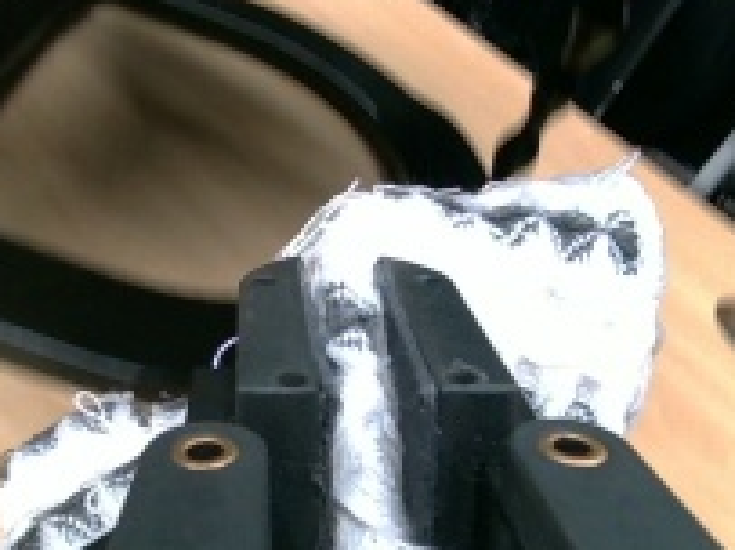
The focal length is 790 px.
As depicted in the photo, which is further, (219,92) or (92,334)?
(219,92)

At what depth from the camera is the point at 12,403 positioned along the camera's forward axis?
20.3 centimetres

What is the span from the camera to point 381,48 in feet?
1.48

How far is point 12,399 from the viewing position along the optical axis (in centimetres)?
20.4

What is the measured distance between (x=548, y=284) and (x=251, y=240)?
0.592ft

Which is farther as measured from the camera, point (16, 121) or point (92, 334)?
point (16, 121)

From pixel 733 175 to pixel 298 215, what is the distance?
1574 millimetres

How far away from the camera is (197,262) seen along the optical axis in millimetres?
270

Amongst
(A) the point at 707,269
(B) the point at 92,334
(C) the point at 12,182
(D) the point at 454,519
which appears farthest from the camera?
(A) the point at 707,269

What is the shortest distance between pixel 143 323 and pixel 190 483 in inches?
6.91

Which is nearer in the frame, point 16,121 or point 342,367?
point 342,367

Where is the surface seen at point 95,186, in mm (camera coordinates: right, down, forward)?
(-99, -32, 278)

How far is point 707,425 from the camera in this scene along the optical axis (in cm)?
31.7

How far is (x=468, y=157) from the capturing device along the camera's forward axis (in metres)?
0.37

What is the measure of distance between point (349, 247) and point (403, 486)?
1.65 inches

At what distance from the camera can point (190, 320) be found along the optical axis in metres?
0.24

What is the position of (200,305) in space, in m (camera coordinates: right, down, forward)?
(-0.053, 0.010, 0.246)

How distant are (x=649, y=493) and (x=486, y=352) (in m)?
0.02

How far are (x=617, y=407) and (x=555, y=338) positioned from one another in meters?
0.01

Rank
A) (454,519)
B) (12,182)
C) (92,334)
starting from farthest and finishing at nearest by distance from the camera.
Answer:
(12,182) → (92,334) → (454,519)

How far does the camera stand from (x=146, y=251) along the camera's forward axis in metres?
0.26

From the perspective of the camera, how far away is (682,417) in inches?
12.33

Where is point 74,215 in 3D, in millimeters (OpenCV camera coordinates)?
(-102, -21, 263)
